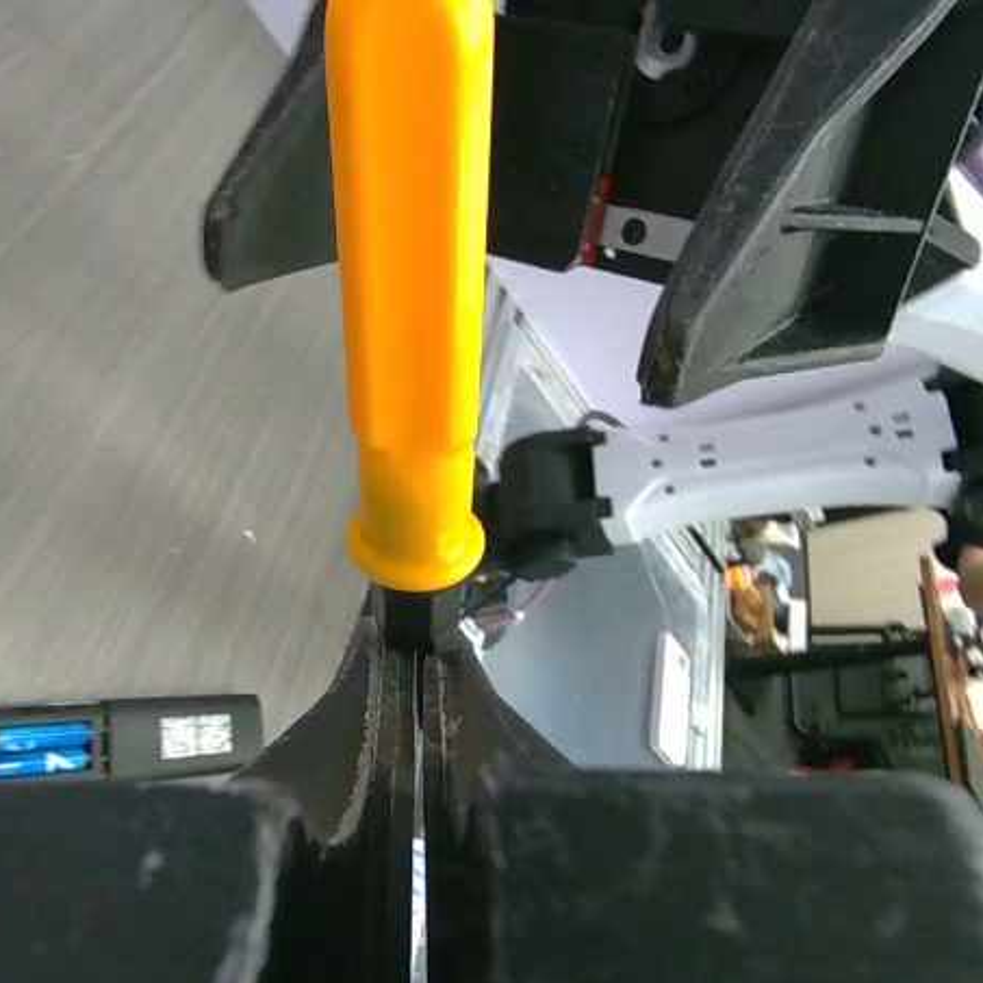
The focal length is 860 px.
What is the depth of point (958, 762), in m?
2.428
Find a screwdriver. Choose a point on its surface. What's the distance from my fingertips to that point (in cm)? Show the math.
Where the fingertips would meet: at (412, 630), depth: about 14.9 cm
Screwdriver: at (409, 64), depth: about 7.6 cm
Forward = object depth - fingertip depth = 7.6 - 14.9 = -7.3 cm
Right of the fingertips: about 0.1 cm
Down from the fingertips: about -5.9 cm
Total distance = sqrt(forward^2 + right^2 + down^2) = sqrt((-7.3)^2 + 0.1^2 + (-5.9)^2) = 9.4 cm
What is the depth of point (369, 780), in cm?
7.6
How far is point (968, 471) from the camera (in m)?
0.443
